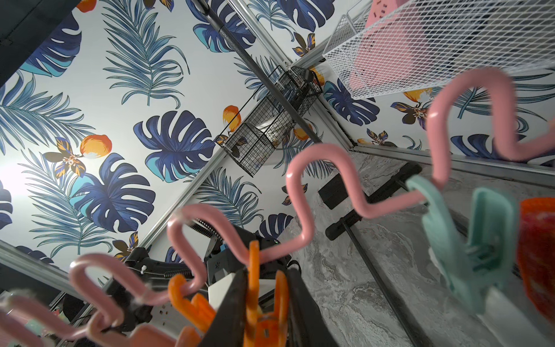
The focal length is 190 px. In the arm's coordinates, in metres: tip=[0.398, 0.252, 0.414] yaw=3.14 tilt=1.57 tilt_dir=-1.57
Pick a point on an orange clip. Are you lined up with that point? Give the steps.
Orange clip: pixel (279, 302)
Where the gripper would land if lowered straight down: (276, 285)
Error right in the image ≈ -0.001 m
Error up in the image ≈ -0.006 m
Image right, in the arm's axes = (cos(yaw), sin(yaw)) = (cos(3.14), sin(3.14)) = (-1.000, 0.002)
Image up, in the arm's axes = (-sin(yaw), cos(yaw)) = (-0.002, -1.000)
Move = error right * image right + error up * image up = -0.001 * (-1.000, 0.002) + (-0.006) * (-0.002, -1.000) = (0.001, 0.006) m
Goal = tip + move = (0.398, 0.252) + (0.001, 0.006) = (0.399, 0.258) m
Distance to move = sqrt(0.001^2 + 0.006^2) = 0.006 m
Lined up (within 0.02 m)? 0.006 < 0.02, so yes
